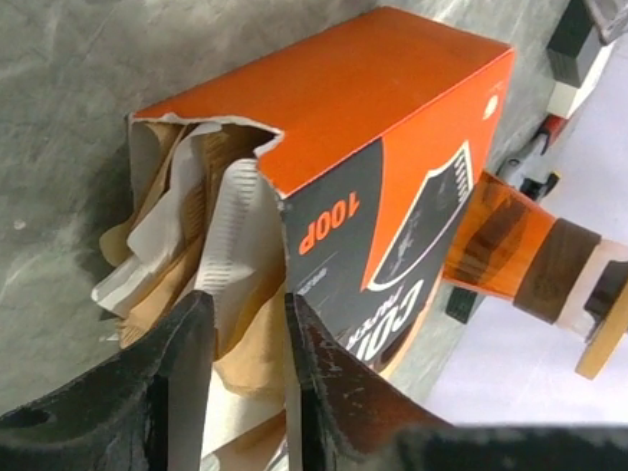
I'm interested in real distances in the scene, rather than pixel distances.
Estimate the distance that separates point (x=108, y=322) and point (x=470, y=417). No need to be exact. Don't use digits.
eighty-five centimetres

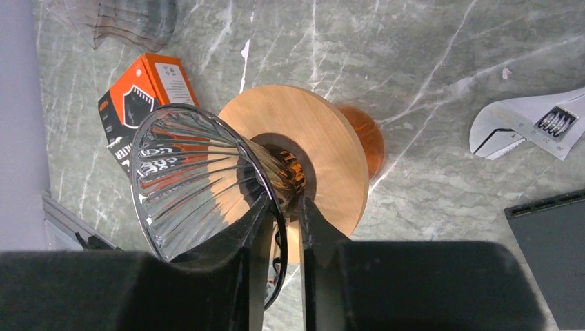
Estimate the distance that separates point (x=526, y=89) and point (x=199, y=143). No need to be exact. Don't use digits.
twenty-five centimetres

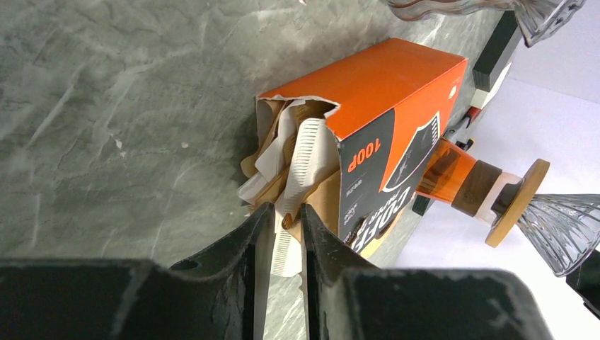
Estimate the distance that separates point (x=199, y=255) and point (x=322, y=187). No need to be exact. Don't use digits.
seven centimetres

